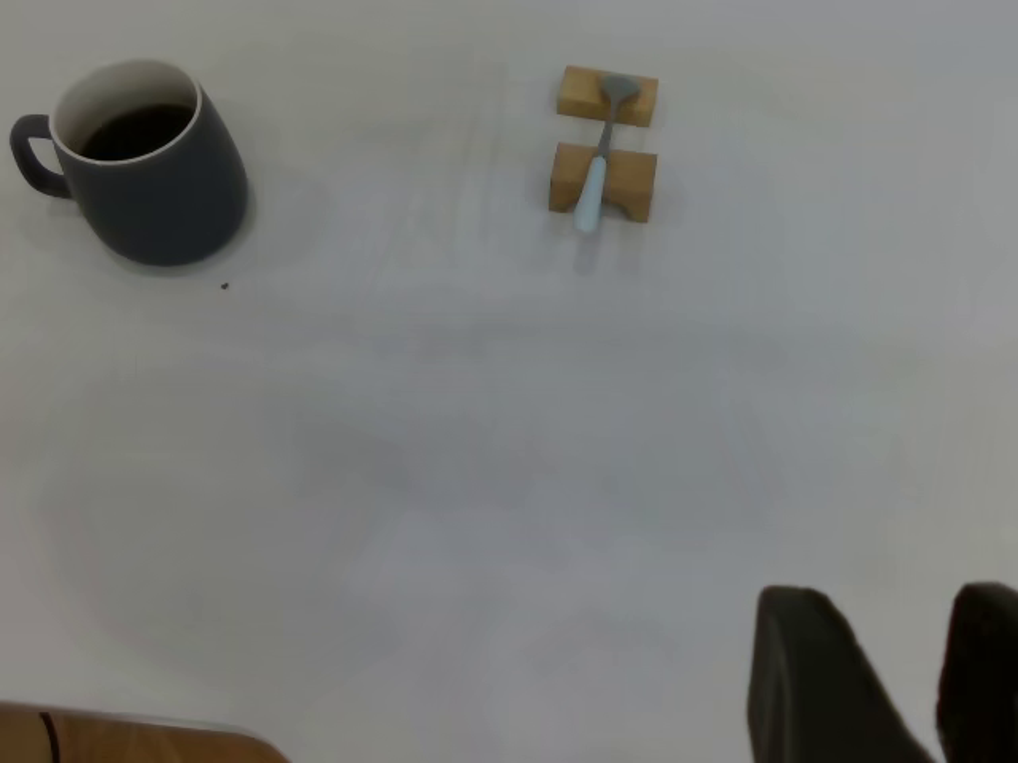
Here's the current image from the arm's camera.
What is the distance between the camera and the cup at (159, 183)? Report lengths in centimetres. 51.3 centimetres
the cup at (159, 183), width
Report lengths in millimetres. 90 millimetres
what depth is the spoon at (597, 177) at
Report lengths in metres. 0.564 metres
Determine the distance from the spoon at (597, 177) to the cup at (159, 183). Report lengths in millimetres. 241 millimetres
